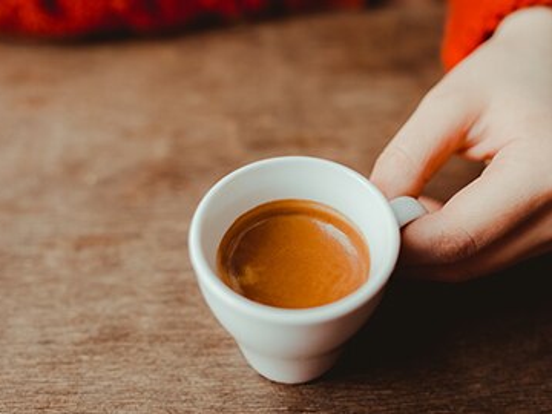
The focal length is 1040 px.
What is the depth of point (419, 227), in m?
0.36
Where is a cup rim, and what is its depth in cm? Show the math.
Location: (293, 313)
Edges: (190, 255), (397, 255)
Apparent size = 397 - 190 = 207 px
True size ≈ 6.4 cm
Distance from the camera = focal length × true size / apparent size = 1040 × 6.4 / 207 = 32.2 cm
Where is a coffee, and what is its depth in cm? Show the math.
Location: (293, 255)
Edges: (218, 252), (368, 256)
Apparent size = √((368 - 218)² + (256 - 252)²) = 150 px
True size ≈ 5.3 cm
Distance from the camera = focal length × true size / apparent size = 1040 × 5.3 / 150 = 36.7 cm
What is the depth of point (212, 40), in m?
0.51
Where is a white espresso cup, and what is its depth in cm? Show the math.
Location: (302, 325)
Edges: (269, 377), (324, 160)
Apparent size = √((324 - 269)² + (377 - 160)²) = 224 px
True size ≈ 7.4 cm
Distance from the camera = focal length × true size / apparent size = 1040 × 7.4 / 224 = 34.4 cm
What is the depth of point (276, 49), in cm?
49.6
